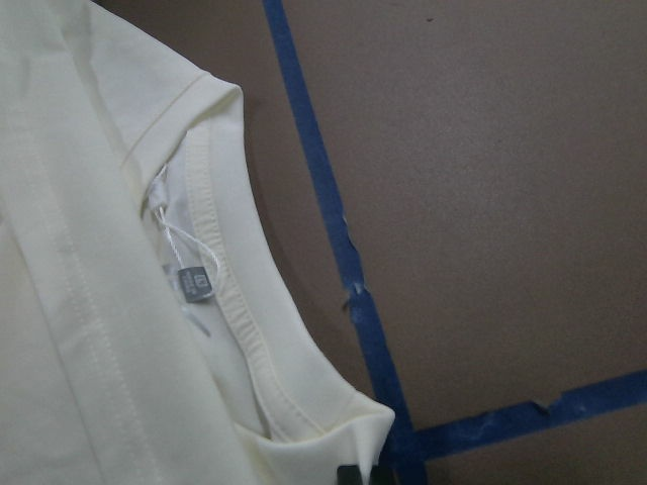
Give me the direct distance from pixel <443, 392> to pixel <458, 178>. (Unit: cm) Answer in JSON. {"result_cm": 9}
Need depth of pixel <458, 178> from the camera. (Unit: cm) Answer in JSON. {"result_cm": 20}
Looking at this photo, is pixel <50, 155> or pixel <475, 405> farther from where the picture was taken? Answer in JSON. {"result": "pixel <50, 155>"}
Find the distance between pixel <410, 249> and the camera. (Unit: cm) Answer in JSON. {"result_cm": 19}
